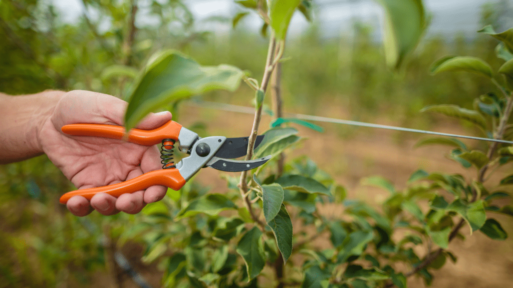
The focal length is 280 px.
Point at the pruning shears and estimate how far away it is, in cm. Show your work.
Pixel: (169, 171)
Edges: (63, 131), (269, 156)
Span in pixels = sqrt((269 - 63)**2 + (156 - 131)**2) = 208 px
Real span ~ 20.5 cm
Distance = focal length * real span / span in pixels = 280 * 20.5 / 208 = 27.6 cm
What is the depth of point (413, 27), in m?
0.119
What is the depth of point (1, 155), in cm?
31.4
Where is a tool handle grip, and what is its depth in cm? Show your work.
Pixel: (133, 184)
Edges: (60, 198), (182, 176)
Span in pixels = sqrt((182 - 60)**2 + (198 - 176)**2) = 124 px
Real span ~ 11.8 cm
Distance = focal length * real span / span in pixels = 280 * 11.8 / 124 = 26.6 cm
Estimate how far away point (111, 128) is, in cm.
28.2
